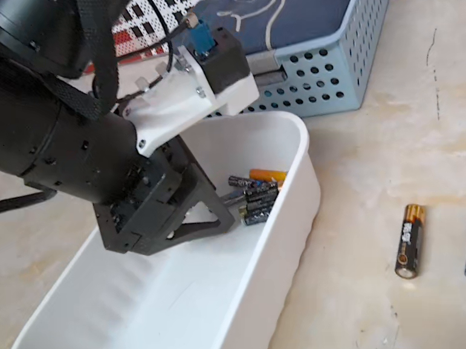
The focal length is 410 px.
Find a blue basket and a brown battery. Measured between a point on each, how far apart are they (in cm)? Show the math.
Blue basket: at (320, 85), depth: about 39.4 cm
Brown battery: at (413, 214), depth: about 28.3 cm
Gap in the image plane: about 12.0 cm
Depth gap = 39.4 - 28.3 = 11.1 cm
Straight-line distance = sqrt(gap in the image plane^2 + depth gap^2) = sqrt(12.0^2 + 11.1^2) = 16.3 cm
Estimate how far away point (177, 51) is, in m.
0.272
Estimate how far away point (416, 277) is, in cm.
26.4
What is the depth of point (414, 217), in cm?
28.1
